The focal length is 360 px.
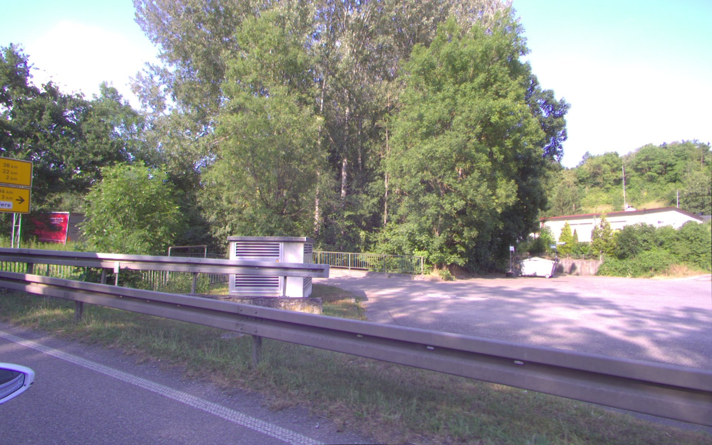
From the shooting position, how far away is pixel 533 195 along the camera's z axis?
23894 millimetres

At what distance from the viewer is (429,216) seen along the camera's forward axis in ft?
70.8

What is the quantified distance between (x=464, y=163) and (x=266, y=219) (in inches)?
498

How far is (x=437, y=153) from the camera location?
18593 millimetres

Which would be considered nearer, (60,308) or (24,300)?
(60,308)

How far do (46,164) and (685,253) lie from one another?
51.1 m

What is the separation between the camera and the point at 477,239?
69.7 feet

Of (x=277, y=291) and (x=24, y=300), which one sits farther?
(x=277, y=291)

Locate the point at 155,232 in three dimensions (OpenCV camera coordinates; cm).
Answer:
(-830, 13, 1503)

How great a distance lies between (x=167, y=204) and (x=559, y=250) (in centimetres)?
4484

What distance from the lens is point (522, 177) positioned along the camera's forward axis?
27.2 m

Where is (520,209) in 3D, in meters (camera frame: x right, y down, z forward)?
(12.26, -1.42, 27.26)

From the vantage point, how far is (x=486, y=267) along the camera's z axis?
3031 cm

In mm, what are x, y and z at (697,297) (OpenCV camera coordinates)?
(14383, 2753, 15351)

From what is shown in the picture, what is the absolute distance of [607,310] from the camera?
11583 millimetres

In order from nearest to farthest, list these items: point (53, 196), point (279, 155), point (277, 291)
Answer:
point (277, 291) → point (279, 155) → point (53, 196)

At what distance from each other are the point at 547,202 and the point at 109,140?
2882 cm

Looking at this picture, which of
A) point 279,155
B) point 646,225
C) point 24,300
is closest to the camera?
point 24,300

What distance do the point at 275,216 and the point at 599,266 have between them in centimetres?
4073

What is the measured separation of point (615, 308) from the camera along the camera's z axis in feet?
40.0

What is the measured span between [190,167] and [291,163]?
25090 mm

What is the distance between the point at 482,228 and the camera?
20.6 metres

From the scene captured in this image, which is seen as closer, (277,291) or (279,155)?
(277,291)
